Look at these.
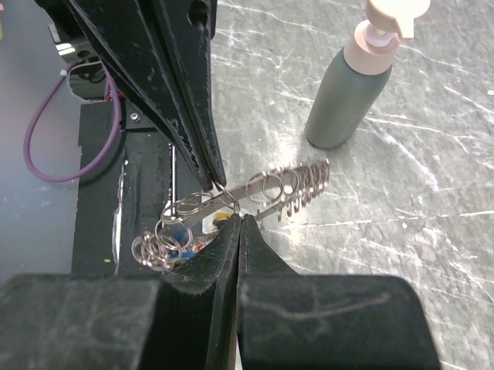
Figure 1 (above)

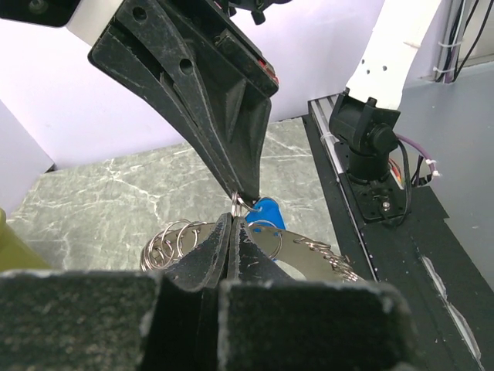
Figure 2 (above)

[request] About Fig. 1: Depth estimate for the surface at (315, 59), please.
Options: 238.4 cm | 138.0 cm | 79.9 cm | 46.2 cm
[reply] 46.2 cm
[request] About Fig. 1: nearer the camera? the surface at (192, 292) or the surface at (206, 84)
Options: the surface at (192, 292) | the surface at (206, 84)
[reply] the surface at (192, 292)
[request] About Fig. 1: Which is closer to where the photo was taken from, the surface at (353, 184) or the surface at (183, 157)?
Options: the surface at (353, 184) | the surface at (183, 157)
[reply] the surface at (183, 157)
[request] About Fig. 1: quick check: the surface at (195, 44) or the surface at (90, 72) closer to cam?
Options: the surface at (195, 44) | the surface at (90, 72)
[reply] the surface at (195, 44)
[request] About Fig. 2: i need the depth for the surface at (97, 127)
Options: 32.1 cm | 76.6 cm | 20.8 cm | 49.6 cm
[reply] 76.6 cm
